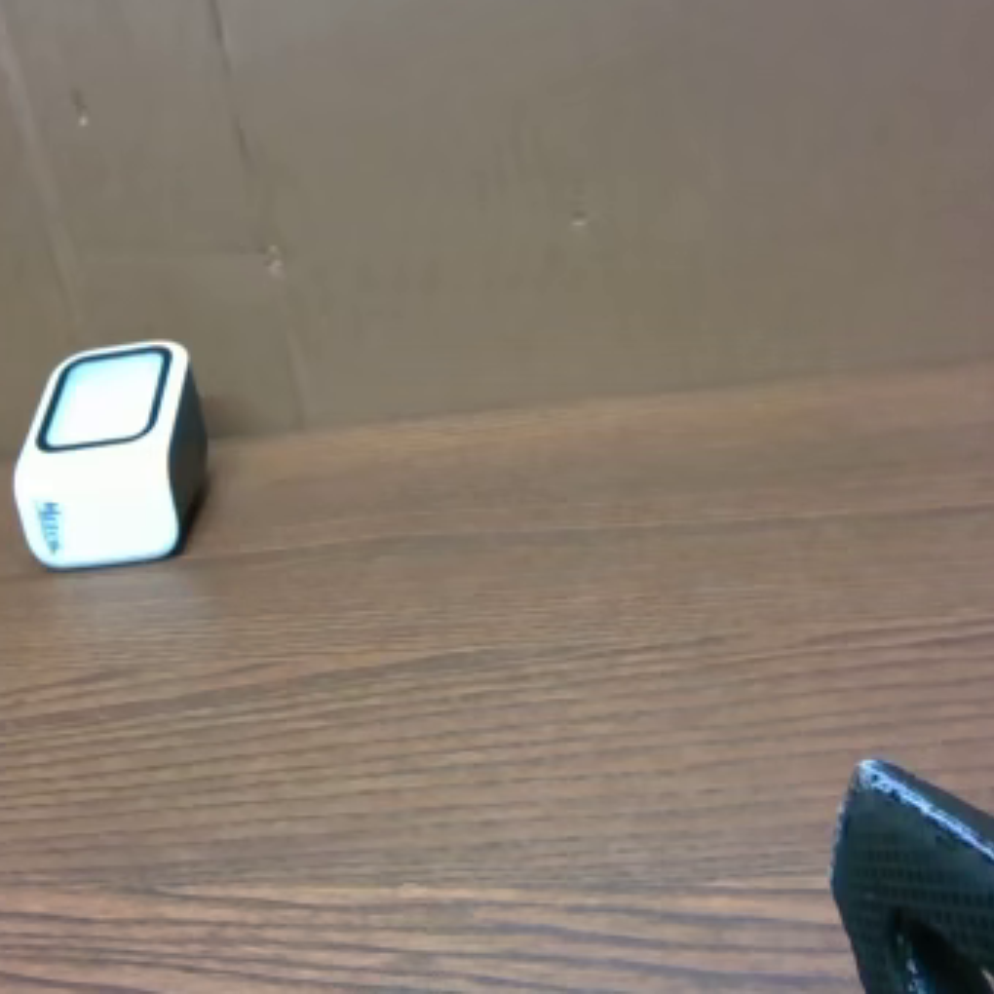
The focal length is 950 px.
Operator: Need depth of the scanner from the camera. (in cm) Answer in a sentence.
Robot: The scanner has a depth from the camera of 51.7 centimetres.
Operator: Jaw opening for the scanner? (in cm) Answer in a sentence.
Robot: A gripper closing on the scanner needs an opening of about 10.7 centimetres.
